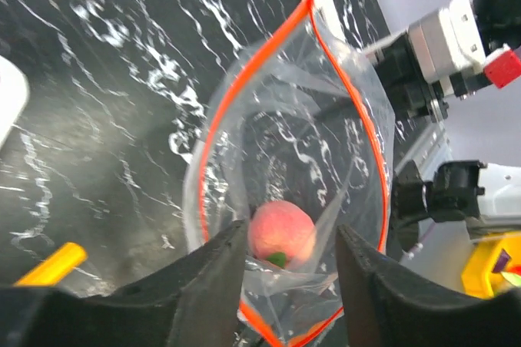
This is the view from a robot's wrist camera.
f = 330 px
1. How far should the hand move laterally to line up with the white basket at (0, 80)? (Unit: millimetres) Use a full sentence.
The off-center distance of the white basket at (0, 80) from the gripper centerline is 158 mm left.
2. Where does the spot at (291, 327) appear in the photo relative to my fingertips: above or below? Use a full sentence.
In the photo, the spot at (291, 327) is below the fingertips.
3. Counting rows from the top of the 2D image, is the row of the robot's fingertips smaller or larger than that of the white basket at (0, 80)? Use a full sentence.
The row number is larger for the robot's fingertips.
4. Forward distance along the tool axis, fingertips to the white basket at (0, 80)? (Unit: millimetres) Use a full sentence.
The approach depth from the fingertips to the white basket at (0, 80) is about 77 mm.
